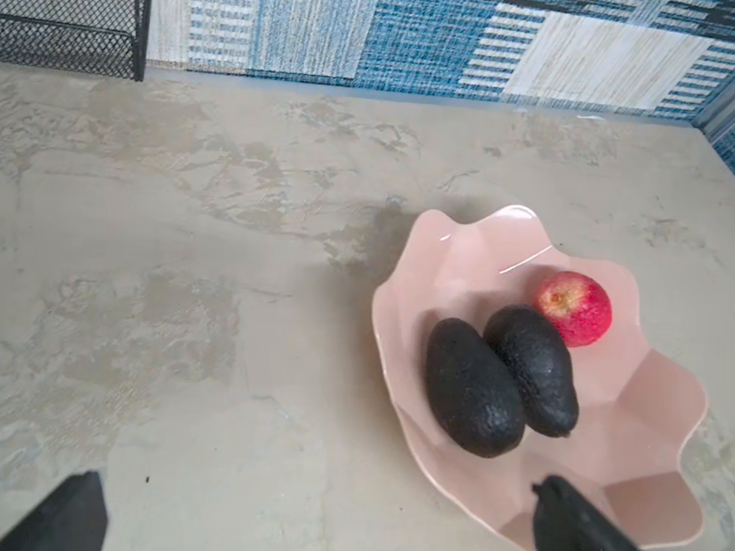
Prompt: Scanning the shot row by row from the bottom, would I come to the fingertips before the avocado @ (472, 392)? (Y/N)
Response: Y.

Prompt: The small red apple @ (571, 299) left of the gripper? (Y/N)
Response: N

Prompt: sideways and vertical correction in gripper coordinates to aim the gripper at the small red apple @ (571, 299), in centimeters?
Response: The gripper should go 19.4 cm to the right and 13.5 cm down.

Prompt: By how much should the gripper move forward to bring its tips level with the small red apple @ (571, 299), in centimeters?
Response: The small red apple @ (571, 299): 25.6 cm.

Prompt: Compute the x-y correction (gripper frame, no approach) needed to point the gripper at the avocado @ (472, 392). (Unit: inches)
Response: Aligning the claw with the avocado @ (472, 392) in the gripper frame takes 4.0 in to the right and 6.1 in down.

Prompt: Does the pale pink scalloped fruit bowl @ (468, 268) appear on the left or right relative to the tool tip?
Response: Right, as far as I can tell.

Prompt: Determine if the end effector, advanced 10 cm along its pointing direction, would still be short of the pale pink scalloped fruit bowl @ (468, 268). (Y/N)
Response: Y

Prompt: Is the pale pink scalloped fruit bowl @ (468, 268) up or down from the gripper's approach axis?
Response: It's down.

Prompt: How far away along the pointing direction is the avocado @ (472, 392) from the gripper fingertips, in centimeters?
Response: Around 18.5 cm forward.

